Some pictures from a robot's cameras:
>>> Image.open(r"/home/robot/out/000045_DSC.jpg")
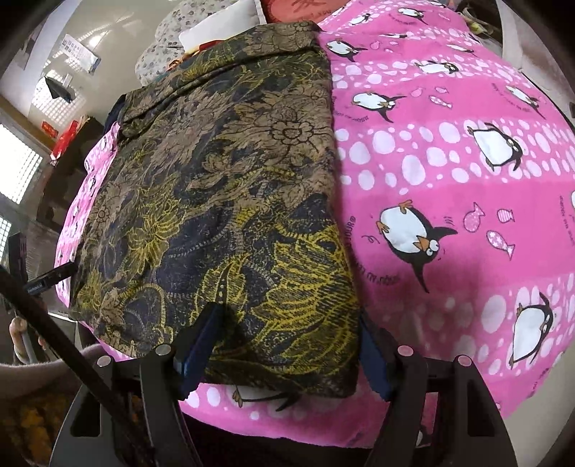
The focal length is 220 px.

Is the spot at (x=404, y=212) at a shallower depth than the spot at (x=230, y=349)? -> No.
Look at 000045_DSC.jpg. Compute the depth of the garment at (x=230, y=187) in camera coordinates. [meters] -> 0.144m.
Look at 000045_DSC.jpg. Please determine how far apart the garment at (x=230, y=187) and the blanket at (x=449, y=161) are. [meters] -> 0.158m.
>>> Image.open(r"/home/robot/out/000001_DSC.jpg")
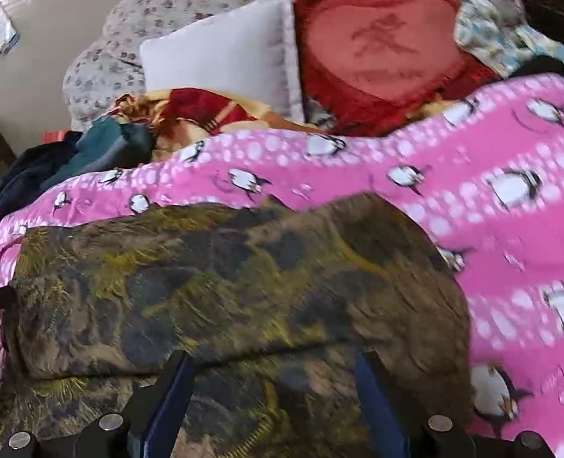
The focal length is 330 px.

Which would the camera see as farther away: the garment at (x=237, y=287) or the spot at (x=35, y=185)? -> The spot at (x=35, y=185).
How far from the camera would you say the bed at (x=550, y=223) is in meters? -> 0.215m.
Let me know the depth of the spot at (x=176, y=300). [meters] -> 0.200m.
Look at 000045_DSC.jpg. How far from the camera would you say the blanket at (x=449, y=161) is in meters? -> 0.116m.
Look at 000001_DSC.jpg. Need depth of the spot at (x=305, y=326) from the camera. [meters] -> 0.171m.
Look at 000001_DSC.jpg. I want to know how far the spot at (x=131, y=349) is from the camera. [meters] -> 0.203m.
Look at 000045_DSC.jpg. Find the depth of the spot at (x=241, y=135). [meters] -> 0.163m.
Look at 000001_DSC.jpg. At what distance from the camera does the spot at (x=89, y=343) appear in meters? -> 0.220m.
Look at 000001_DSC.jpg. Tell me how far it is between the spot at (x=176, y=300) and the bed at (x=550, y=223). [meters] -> 0.303m.
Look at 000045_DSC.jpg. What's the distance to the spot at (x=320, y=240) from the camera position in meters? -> 0.111m.
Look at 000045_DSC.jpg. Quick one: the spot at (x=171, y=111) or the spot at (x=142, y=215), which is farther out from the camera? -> The spot at (x=171, y=111).
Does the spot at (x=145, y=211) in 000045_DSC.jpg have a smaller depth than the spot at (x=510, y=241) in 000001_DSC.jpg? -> Yes.
